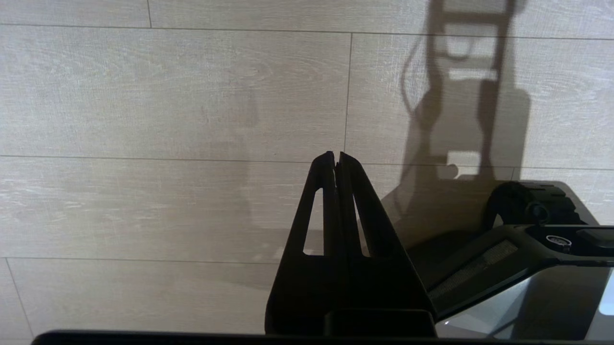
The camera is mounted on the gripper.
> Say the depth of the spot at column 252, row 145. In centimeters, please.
49.8 cm
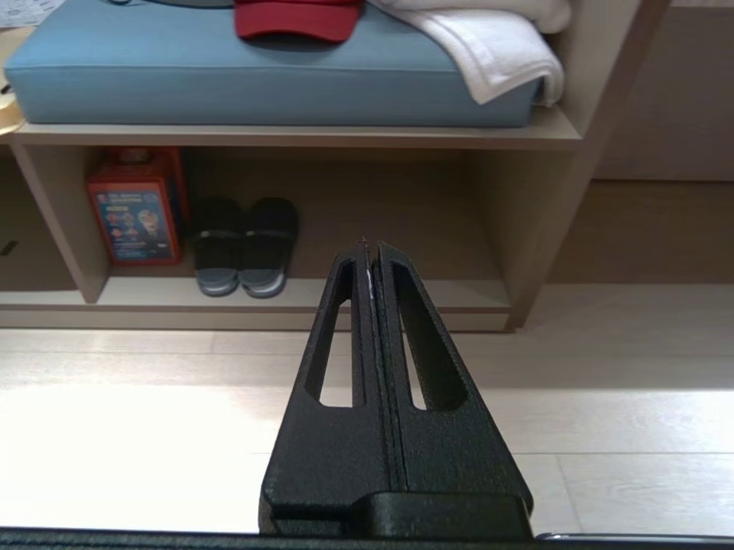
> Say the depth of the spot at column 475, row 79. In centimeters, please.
65.5 cm
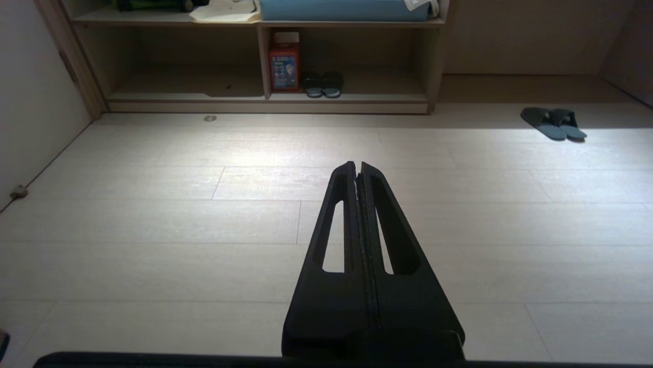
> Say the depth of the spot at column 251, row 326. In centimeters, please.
80.6 cm
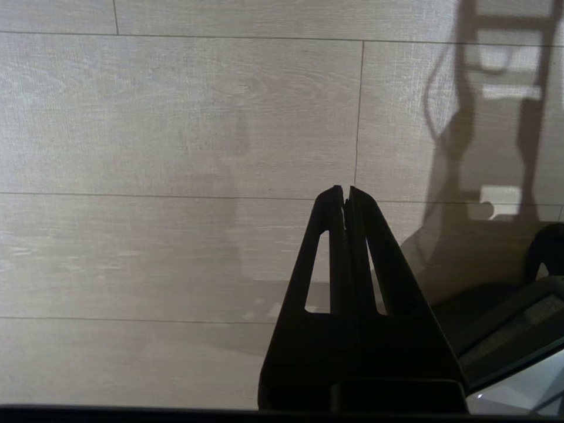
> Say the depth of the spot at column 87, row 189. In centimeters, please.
52.7 cm
